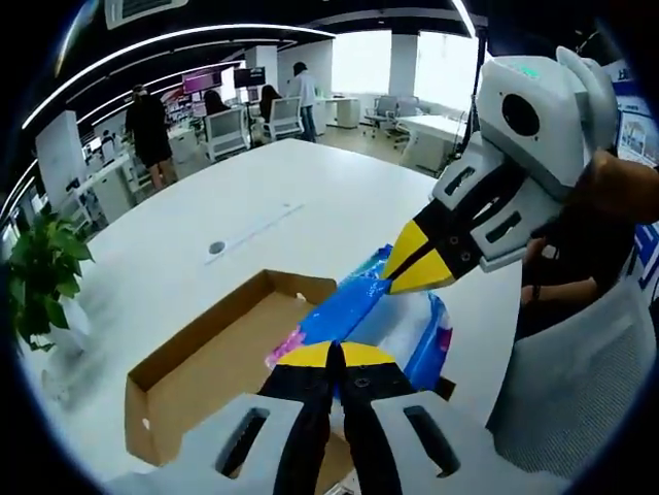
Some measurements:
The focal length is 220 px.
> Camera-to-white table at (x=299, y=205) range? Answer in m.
0.559 meters
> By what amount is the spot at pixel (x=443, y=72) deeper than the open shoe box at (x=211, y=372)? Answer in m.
2.857 meters
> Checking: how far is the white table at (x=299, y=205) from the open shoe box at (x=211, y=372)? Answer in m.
0.443 meters
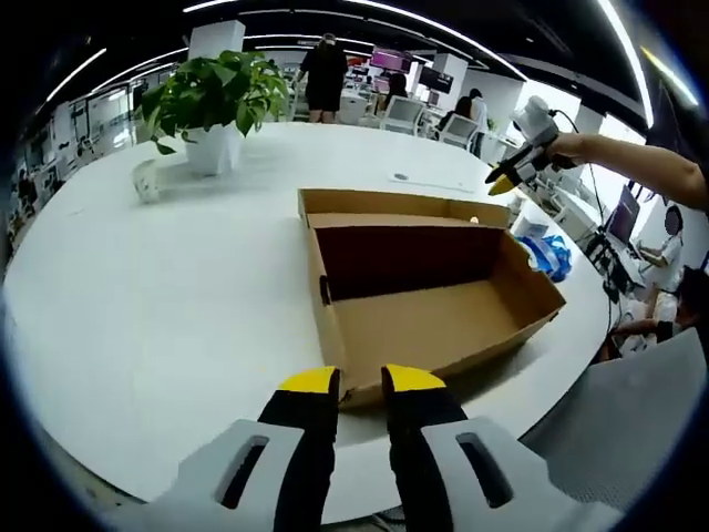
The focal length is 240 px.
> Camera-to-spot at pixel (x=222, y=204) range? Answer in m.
0.372 meters
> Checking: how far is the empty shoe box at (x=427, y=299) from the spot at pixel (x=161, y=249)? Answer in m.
0.411 meters
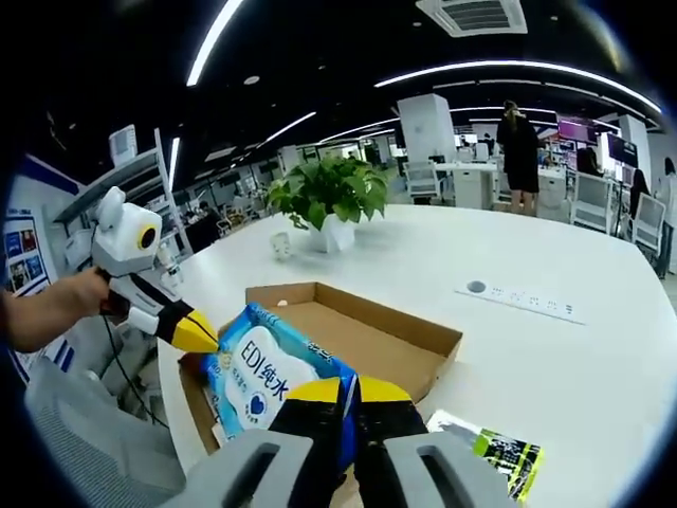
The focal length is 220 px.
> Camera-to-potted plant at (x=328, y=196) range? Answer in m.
0.591 meters
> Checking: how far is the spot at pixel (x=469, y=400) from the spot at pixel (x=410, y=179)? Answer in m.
3.307 meters
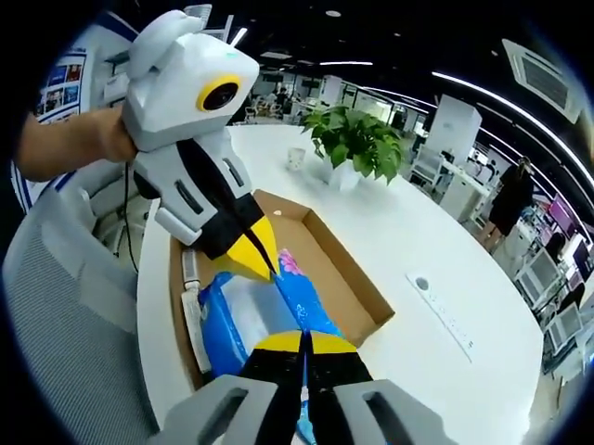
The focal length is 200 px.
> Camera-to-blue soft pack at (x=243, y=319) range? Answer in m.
0.129 meters
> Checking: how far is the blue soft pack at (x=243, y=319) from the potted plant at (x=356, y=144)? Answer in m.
0.576 meters
